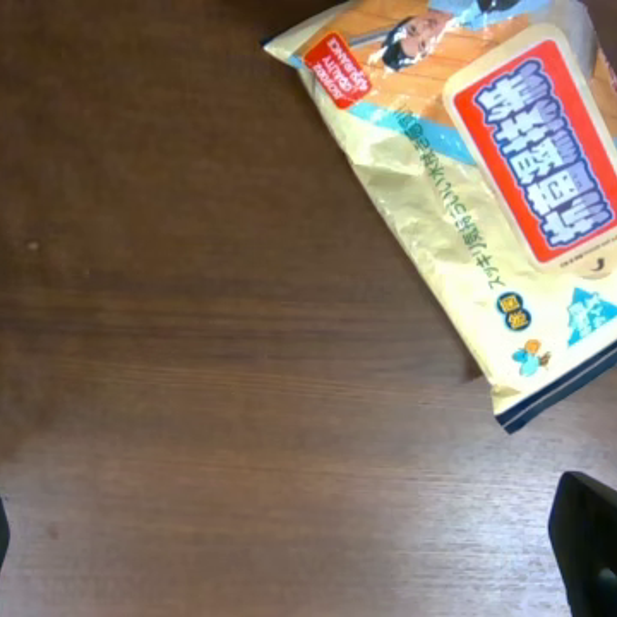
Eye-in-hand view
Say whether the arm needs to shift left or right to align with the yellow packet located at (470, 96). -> right
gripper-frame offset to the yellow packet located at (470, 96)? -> 7.9 centimetres to the right, 5.0 centimetres up and 17.8 centimetres forward
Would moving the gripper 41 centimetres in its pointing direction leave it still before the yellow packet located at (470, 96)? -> Nope
